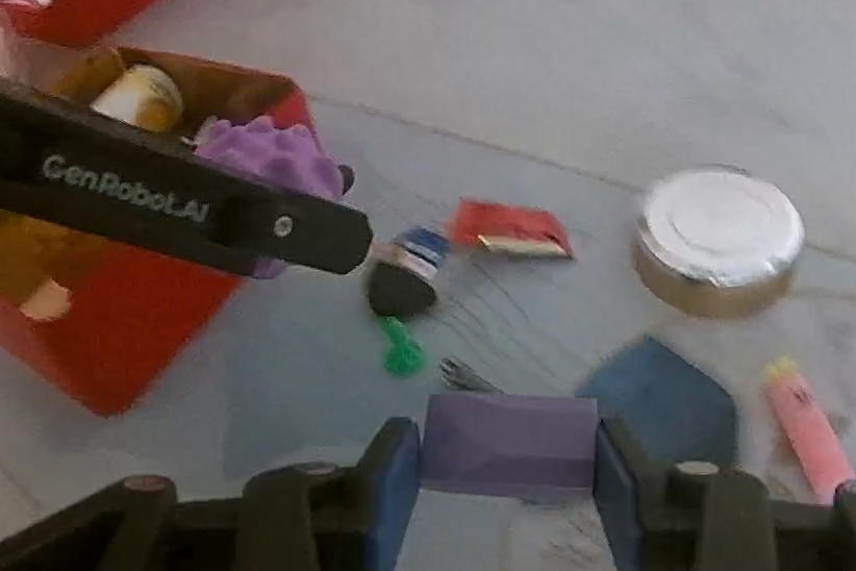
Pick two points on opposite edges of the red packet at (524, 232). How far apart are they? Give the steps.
Real size ~ 5.8 cm
Opposite edges: (448, 222), (568, 238)
Size in the image = sqrt((568 - 448)**2 + (238 - 222)**2) = 121 px
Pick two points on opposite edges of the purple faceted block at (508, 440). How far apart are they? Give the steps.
Real size ~ 2.0 cm
Opposite edges: (506, 497), (511, 394)
Size in the image = sqrt((511 - 506)**2 + (497 - 394)**2) = 103 px
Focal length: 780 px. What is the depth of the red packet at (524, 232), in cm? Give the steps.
Distance from the camera = focal length * real size / size in the image = 780 * 5.8 / 121 = 37.4 cm
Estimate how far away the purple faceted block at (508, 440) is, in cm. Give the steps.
Distance from the camera = focal length * real size / size in the image = 780 * 2.0 / 103 = 15.1 cm
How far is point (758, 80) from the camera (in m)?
0.455
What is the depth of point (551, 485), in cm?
14.2
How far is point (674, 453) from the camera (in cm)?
28.8
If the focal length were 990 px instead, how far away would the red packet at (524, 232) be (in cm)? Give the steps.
Distance from the camera = focal length * real size / size in the image = 990 * 5.8 / 121 = 47.5 cm
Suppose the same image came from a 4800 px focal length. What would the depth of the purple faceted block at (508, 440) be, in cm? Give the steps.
Distance from the camera = focal length * real size / size in the image = 4800 * 2.0 / 103 = 93.2 cm
